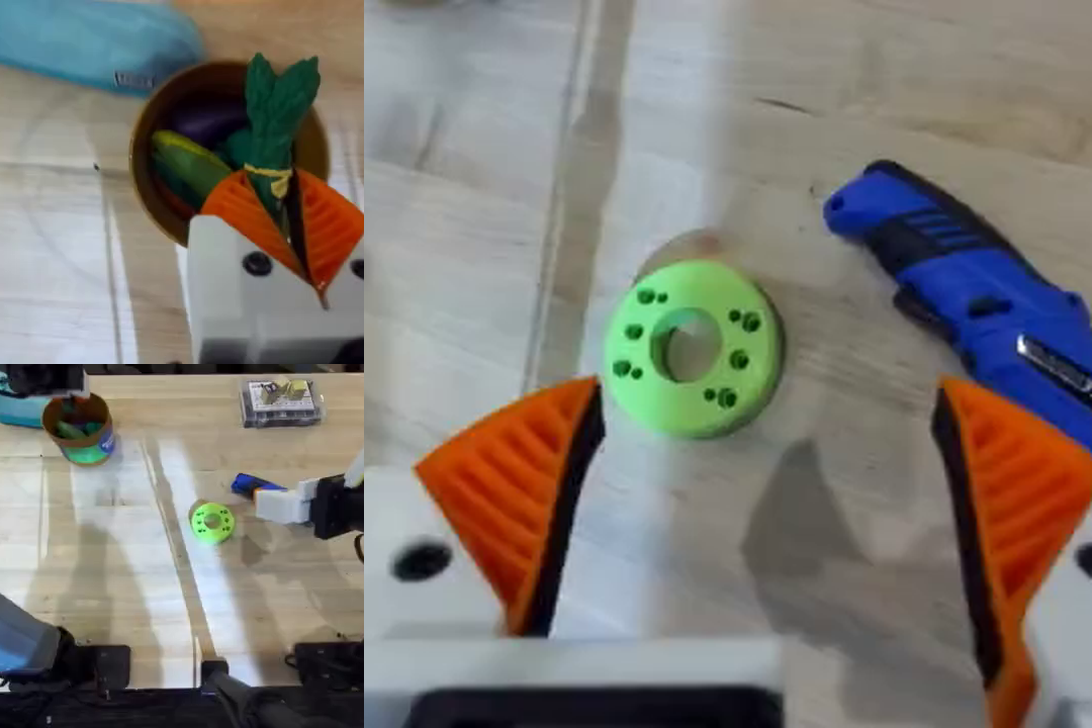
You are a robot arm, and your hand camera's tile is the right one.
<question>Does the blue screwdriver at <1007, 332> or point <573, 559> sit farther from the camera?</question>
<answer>Point <573, 559>.</answer>
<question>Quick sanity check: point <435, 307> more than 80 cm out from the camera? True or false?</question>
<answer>False.</answer>
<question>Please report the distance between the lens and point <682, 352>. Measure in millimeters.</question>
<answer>368 mm.</answer>
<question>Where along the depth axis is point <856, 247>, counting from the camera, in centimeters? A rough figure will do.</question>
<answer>37 cm.</answer>
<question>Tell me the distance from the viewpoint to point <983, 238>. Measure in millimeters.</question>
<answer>307 mm.</answer>
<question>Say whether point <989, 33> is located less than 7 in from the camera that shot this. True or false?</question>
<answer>False.</answer>
